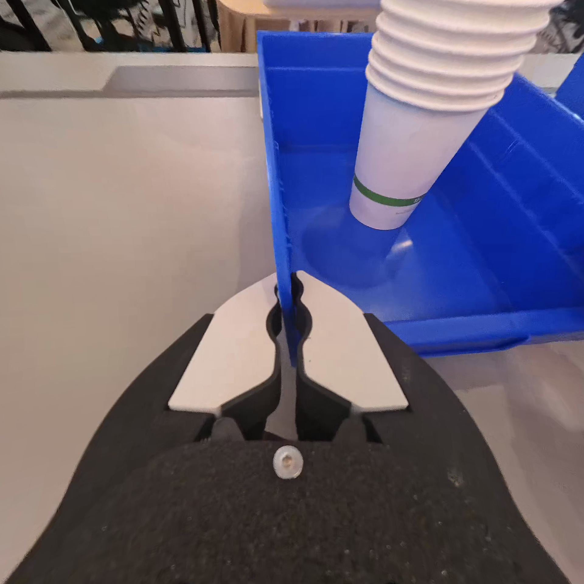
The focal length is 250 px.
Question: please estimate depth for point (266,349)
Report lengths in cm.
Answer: 7.9 cm

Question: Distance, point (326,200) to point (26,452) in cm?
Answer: 30.2 cm

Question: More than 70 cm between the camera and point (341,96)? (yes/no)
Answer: No

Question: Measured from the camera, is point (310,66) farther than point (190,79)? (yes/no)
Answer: No

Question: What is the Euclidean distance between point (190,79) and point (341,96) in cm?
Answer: 31.2 cm

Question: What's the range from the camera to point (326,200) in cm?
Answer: 26.0 cm

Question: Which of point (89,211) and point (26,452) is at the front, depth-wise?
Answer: Point (26,452)

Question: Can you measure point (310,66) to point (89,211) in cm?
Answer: 27.0 cm

